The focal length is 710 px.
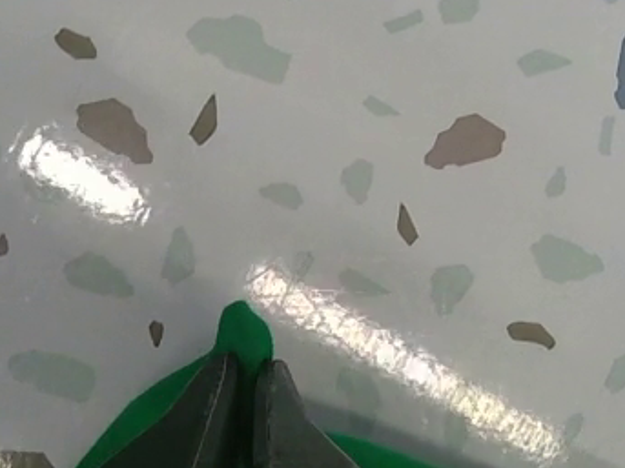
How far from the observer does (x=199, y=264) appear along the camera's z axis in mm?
175

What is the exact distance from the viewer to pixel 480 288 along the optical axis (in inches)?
7.37

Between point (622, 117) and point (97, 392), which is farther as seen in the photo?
point (622, 117)

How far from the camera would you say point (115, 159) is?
0.563 feet

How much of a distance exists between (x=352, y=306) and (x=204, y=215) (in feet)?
0.14

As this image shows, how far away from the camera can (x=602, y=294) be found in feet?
0.63

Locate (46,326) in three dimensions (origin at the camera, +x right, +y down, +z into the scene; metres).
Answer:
(-0.064, 0.022, 0.168)

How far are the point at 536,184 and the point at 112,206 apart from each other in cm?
11.0

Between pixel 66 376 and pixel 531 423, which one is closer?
pixel 66 376

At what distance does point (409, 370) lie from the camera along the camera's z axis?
18.4 cm

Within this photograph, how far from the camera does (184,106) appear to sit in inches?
6.88

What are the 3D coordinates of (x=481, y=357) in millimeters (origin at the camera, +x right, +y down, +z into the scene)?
(44, 33, 187)

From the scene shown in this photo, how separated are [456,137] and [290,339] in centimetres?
6.8

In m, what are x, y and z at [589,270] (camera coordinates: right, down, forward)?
(0.074, 0.010, 0.193)

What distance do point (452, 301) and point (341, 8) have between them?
80mm

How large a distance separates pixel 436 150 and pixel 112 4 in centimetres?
8.9

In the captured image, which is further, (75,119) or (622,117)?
(622,117)

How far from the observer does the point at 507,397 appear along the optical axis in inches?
7.40

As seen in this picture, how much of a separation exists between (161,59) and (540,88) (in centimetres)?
9.9

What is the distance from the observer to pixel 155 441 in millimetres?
96

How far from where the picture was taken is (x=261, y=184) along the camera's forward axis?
178 mm
